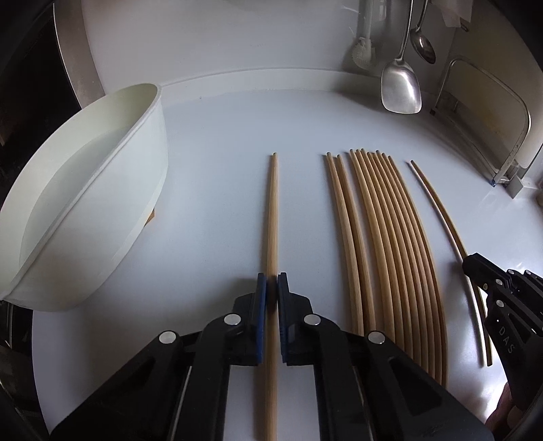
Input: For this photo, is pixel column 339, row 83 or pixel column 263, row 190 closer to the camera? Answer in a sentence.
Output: Between pixel column 339, row 83 and pixel column 263, row 190, the lens is nearest to pixel column 263, row 190.
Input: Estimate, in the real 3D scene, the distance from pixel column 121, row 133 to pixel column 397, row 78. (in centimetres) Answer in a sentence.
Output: A string stretched from pixel column 121, row 133 to pixel column 397, row 78 would measure 40.7 cm.
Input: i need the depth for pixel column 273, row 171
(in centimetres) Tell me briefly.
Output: Pixel column 273, row 171 sits 18.3 cm from the camera.
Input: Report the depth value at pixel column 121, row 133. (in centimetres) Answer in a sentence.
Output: From the lens, pixel column 121, row 133 is about 20.4 cm away.
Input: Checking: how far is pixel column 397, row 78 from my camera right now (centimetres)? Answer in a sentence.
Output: From where the picture was taken, pixel column 397, row 78 is about 21.4 cm away.
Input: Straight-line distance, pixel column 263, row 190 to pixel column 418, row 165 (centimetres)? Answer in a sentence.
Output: Between pixel column 263, row 190 and pixel column 418, row 165, the distance is 19.0 cm.
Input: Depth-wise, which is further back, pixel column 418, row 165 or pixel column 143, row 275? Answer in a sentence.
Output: Between pixel column 418, row 165 and pixel column 143, row 275, the one lying at greater depth is pixel column 418, row 165.
